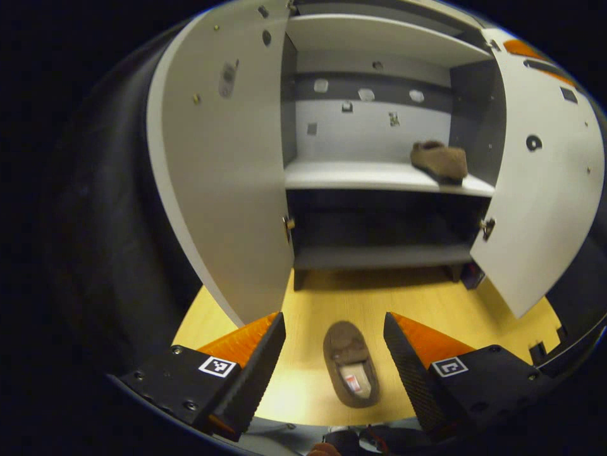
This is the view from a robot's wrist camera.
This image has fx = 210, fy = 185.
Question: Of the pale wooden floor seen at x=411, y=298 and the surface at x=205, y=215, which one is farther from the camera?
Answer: the pale wooden floor seen at x=411, y=298

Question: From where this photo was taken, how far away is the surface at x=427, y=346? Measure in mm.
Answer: 77 mm

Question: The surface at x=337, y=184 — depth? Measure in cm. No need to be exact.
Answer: 37 cm

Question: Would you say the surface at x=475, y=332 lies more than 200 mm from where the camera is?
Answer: yes

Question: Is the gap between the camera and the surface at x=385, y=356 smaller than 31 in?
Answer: yes

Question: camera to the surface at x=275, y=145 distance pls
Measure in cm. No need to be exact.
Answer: 31 cm

